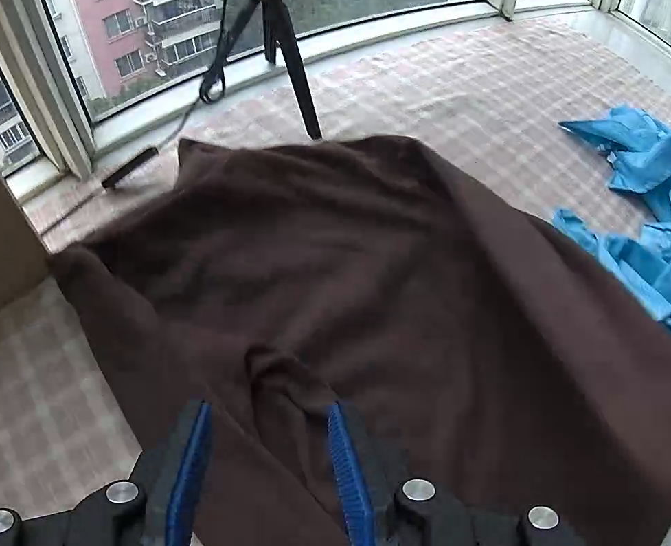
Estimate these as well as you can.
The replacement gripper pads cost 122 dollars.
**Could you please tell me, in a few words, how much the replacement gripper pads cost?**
122 dollars

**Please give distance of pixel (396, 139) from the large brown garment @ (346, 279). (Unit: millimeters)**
About 168 mm

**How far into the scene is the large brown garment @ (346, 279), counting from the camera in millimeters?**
About 324 mm

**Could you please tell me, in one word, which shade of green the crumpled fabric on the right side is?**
Blue

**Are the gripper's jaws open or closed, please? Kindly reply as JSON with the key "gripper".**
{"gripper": "open"}

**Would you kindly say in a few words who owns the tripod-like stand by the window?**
Can't tell from the photo.

